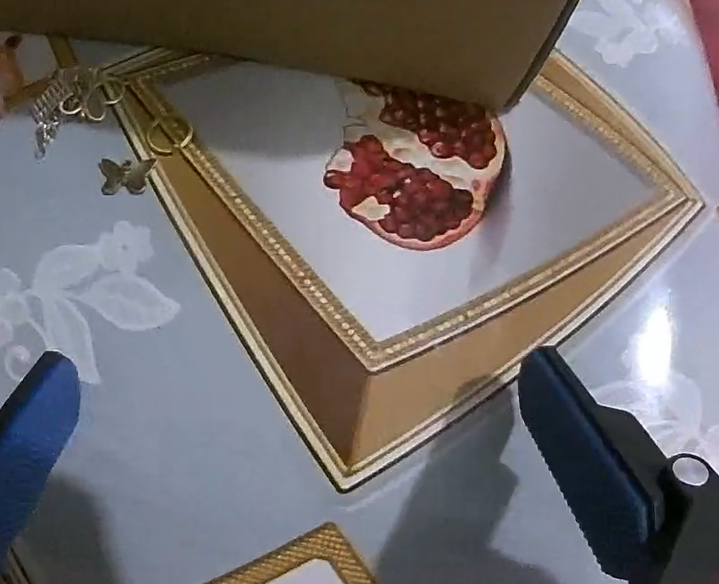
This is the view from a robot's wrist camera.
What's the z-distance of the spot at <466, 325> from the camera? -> About 140 mm.
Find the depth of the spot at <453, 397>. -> 134 mm or so.
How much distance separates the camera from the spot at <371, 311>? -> Close to 138 mm.
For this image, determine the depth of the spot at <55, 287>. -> 127 mm or so.
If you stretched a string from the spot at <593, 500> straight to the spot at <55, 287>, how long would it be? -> It's about 132 mm.
